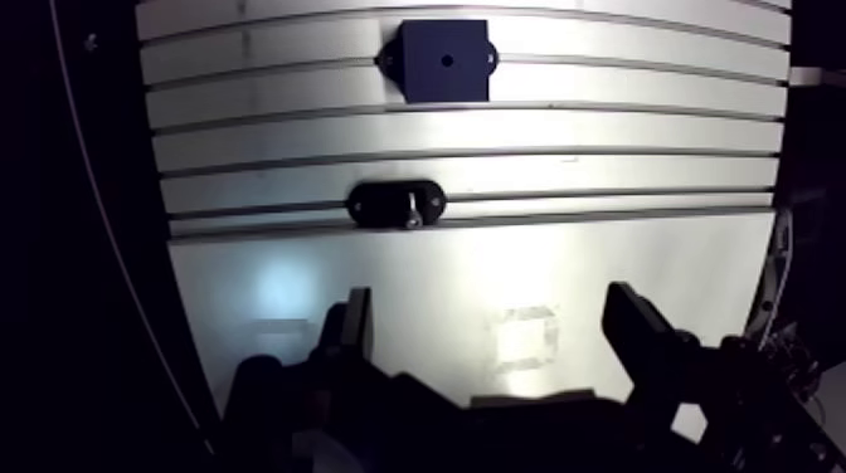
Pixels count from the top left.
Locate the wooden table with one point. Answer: The camera can't see the wooden table from here.
